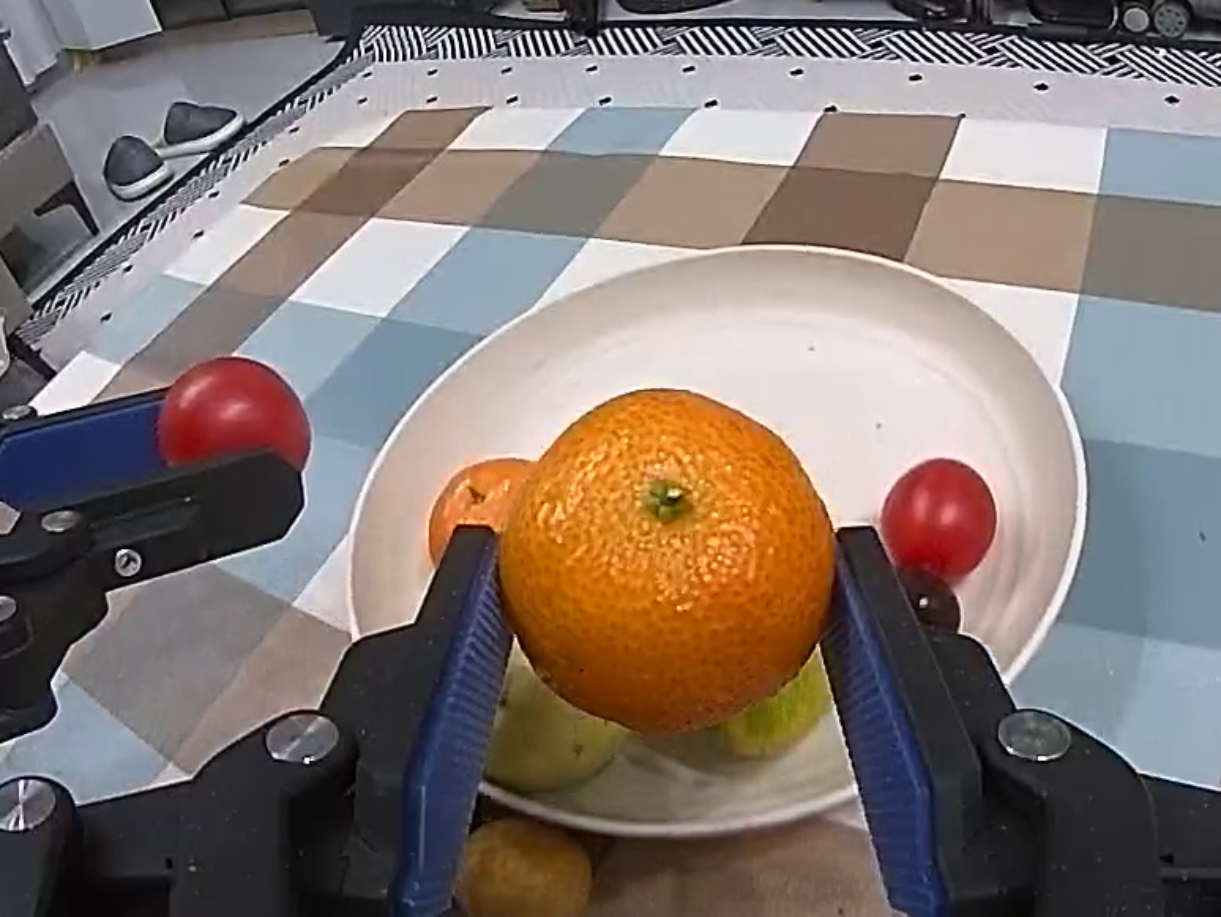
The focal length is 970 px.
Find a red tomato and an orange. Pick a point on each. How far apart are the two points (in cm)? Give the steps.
Red tomato: at (936, 515), depth ≈ 24.8 cm
Orange: at (664, 543), depth ≈ 10.5 cm
Gap across the image ≈ 7.7 cm
Depth gap = 24.8 − 10.5 = 14.3 cm
Straight-line distance = √(gap across the image² + depth gap²) = √(7.7² + 14.3²) = 16.2 cm
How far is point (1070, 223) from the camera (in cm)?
38.3
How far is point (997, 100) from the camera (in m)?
1.45
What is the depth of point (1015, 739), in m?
0.08
